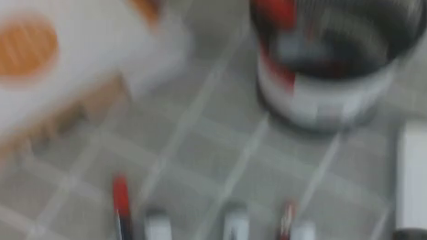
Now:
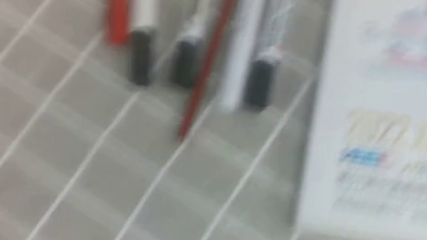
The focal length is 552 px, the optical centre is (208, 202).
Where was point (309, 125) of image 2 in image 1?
out of view
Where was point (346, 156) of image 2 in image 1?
out of view
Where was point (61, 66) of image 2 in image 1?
out of view
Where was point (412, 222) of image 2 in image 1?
out of view
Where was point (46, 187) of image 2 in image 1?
out of view
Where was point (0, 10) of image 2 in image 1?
out of view
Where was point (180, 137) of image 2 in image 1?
out of view
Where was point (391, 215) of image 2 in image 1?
out of view
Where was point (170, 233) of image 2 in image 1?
out of view
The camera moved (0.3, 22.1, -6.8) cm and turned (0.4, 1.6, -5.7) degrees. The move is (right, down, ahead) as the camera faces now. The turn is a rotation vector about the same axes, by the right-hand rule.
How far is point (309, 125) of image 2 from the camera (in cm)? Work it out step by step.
In image 1: out of view, so can't triangulate
Depth by eye ≈ 37.6 cm
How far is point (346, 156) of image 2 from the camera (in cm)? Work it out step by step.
In image 1: out of view, so can't triangulate
Depth by eye ≈ 35.3 cm
